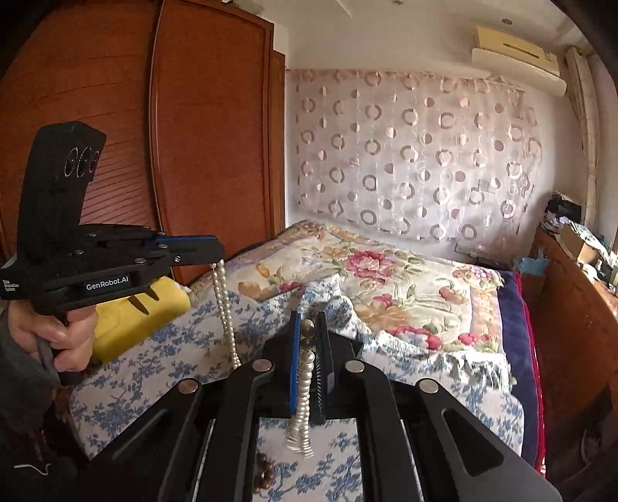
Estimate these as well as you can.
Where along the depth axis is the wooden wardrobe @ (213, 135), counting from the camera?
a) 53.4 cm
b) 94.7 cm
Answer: b
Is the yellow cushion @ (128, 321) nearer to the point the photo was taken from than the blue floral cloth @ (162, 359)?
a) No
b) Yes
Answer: a
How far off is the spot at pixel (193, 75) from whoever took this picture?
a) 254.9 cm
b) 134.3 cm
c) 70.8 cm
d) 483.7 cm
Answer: c
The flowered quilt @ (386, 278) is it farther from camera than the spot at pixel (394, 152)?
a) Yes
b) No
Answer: b
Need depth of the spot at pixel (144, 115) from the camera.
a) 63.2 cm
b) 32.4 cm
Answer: a
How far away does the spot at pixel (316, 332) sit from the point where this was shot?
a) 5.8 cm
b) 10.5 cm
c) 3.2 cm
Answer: b
